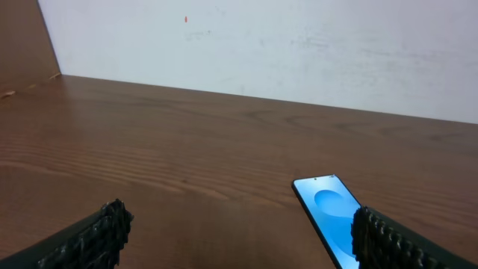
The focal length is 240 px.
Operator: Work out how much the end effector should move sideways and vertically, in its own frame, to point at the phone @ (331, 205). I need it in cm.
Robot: Right 11.8 cm, down 14.9 cm
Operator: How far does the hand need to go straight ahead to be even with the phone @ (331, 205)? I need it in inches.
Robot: 6.8 in
